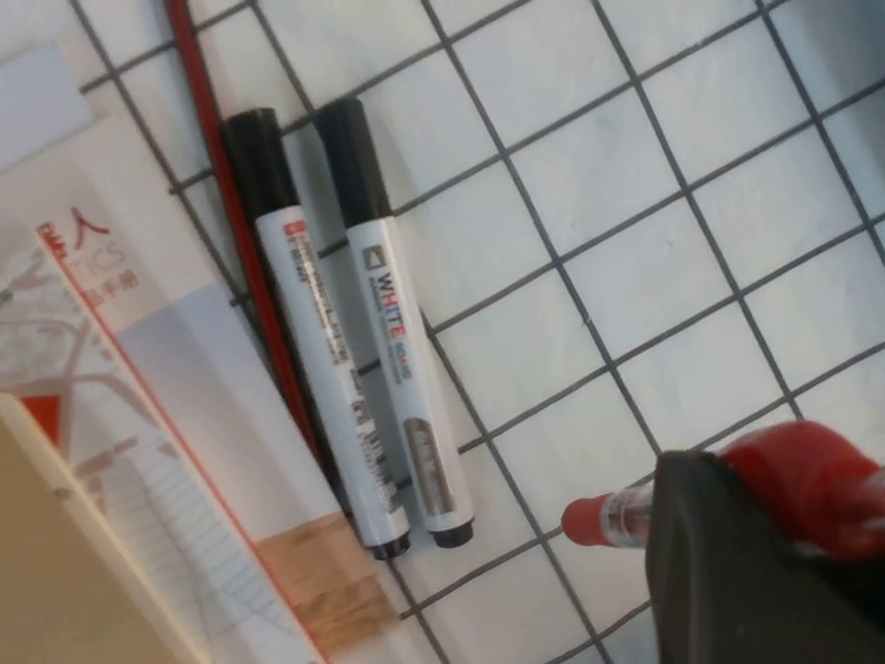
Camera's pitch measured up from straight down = 6 deg
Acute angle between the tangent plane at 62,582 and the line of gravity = 87 deg
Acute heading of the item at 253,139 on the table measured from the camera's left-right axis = 72 deg
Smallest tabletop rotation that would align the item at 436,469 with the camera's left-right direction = 75 deg
